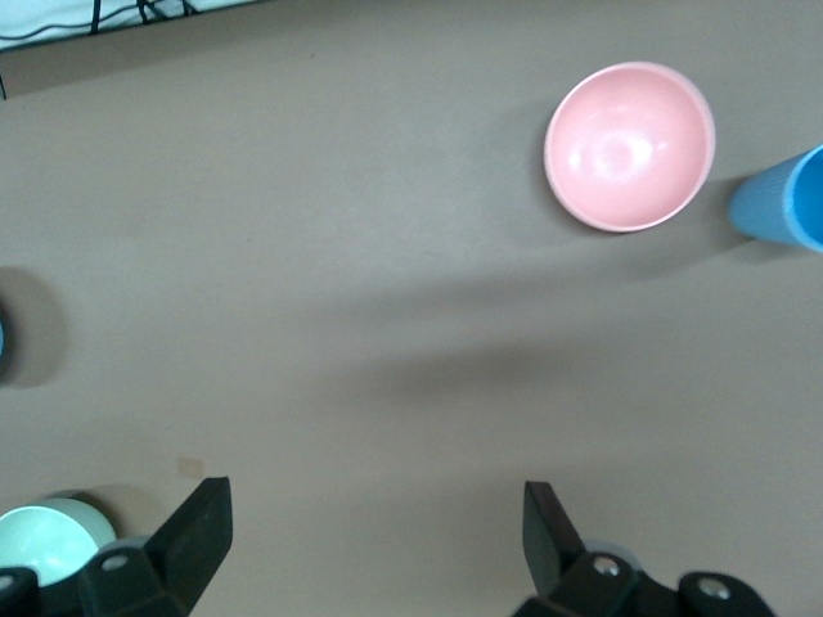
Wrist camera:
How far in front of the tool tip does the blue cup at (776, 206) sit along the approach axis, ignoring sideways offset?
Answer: Along where the gripper points, the separation between its tips and the blue cup at (776, 206) is 222mm.
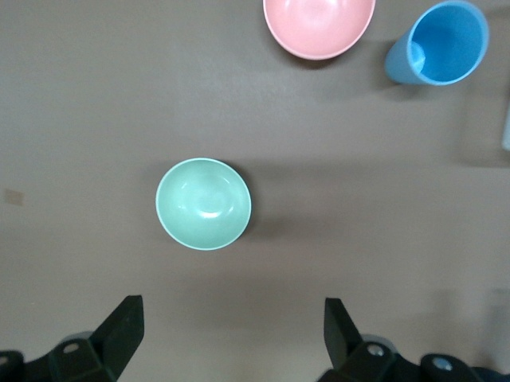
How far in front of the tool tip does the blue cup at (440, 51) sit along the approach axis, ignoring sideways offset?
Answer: Along where the gripper points, the separation between its tips and the blue cup at (440, 51) is 251mm.
